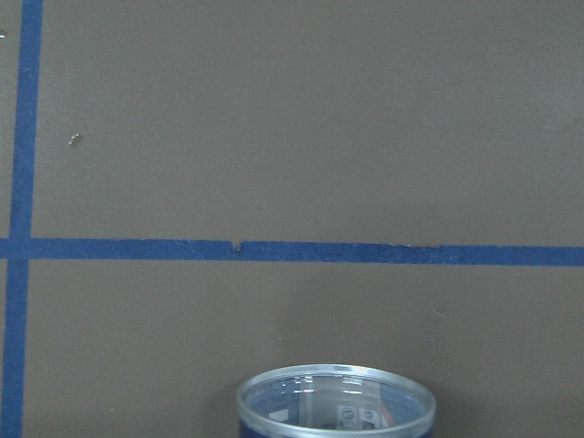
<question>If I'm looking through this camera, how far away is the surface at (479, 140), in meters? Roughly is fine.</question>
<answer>That's 0.22 m.</answer>
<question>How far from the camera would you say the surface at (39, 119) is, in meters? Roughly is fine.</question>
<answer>0.21 m, roughly.</answer>
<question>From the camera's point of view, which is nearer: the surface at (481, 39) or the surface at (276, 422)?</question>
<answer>Pretty sure it's the surface at (276, 422).</answer>
